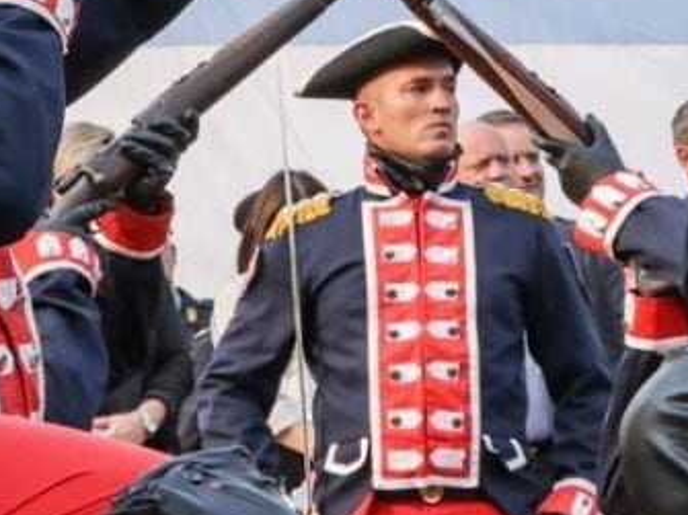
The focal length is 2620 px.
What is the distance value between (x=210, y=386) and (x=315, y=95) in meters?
0.87

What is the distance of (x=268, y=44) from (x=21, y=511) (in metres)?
4.04

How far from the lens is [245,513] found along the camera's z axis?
3.01 m

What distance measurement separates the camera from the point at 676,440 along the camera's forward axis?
250 centimetres

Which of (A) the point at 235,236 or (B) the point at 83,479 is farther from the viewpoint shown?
(A) the point at 235,236

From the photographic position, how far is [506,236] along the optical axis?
7.18 metres

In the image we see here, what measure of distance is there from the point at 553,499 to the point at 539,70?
580 centimetres

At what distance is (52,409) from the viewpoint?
479 cm

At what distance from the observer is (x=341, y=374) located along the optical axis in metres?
7.08

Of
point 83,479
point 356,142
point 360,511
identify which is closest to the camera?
point 83,479

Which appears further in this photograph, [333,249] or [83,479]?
[333,249]

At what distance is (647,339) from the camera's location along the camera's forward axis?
5.56 m

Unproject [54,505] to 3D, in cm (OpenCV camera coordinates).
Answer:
(-32, 28, 295)

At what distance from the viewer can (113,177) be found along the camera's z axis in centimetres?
553

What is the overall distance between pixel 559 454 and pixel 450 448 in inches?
16.6

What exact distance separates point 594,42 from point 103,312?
6.63m

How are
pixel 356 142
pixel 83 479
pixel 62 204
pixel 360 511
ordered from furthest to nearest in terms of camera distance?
pixel 356 142 > pixel 360 511 > pixel 62 204 > pixel 83 479

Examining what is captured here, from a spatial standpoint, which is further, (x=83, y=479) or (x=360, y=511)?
(x=360, y=511)

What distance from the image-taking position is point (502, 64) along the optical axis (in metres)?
6.70

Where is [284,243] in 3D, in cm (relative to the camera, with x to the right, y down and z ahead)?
(-17, -4, 728)

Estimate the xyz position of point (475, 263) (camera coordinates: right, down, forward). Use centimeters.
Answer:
(36, 2, 714)

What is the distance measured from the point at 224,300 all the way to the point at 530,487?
2175mm

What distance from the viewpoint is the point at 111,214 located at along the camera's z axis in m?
5.70
